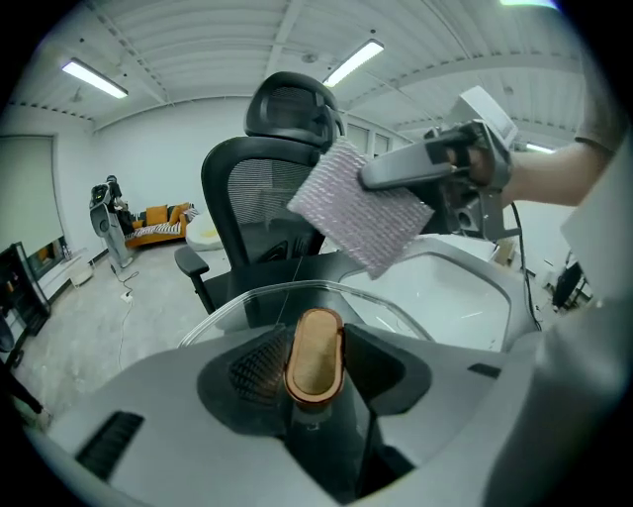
The distance from the camera to the cloth near (361, 208) is 13.3 centimeters.
Comparing how far the point at (221, 127) and the knob near (315, 355) are from the camera, the nearer is the knob near (315, 355).
Subtracting the depth of the point at (261, 123) from that of the point at (296, 173) gives 9.0 centimeters.
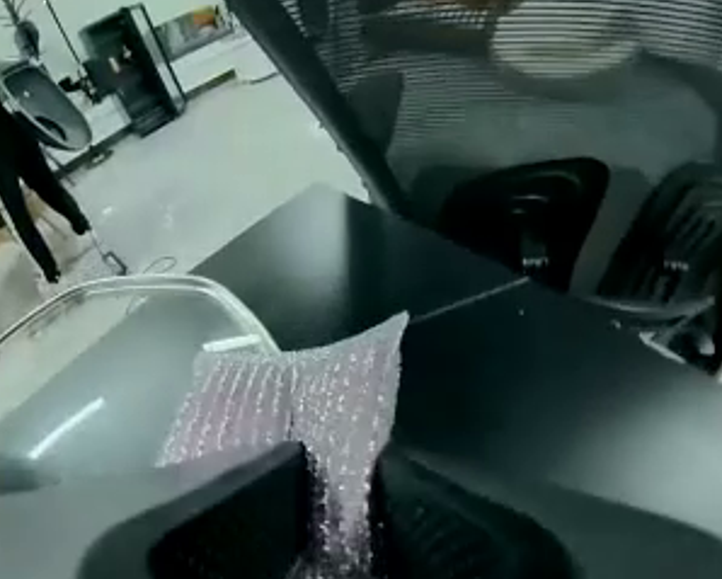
The distance from the camera to the point at (282, 287) is 20.3 centimeters.
Comparing how far the point at (473, 265) and the point at (158, 187) are from the camera, the nearer is the point at (473, 265).
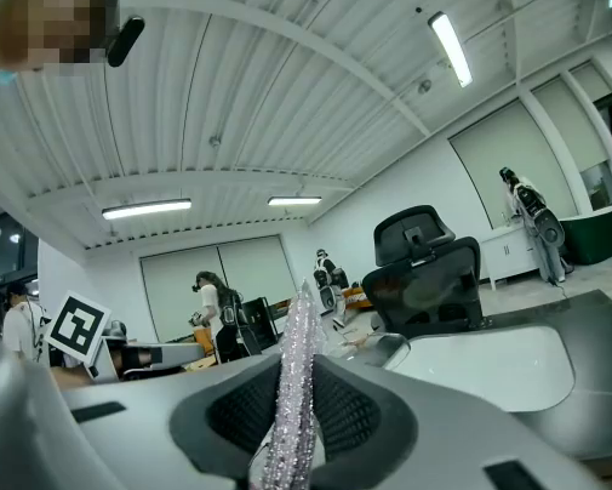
The distance from the camera to the point at (449, 143) is 267.1 centimeters.
Comparing how far the cloth near (289, 398) and the point at (287, 118) are from the camera, the nearer is the cloth near (289, 398).
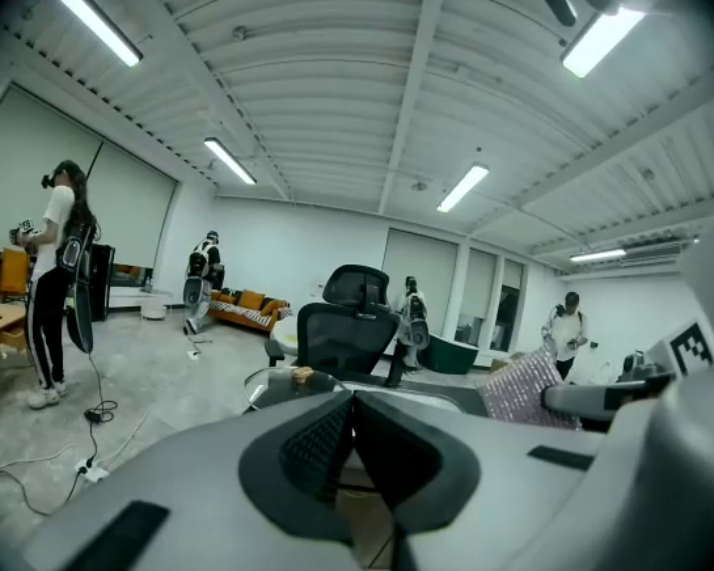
The distance from the camera to the lid near (287, 381) is 55.4 centimeters.
Comparing how far the point at (451, 140) and the point at (304, 324) are from the camera, the nearer is the point at (304, 324).
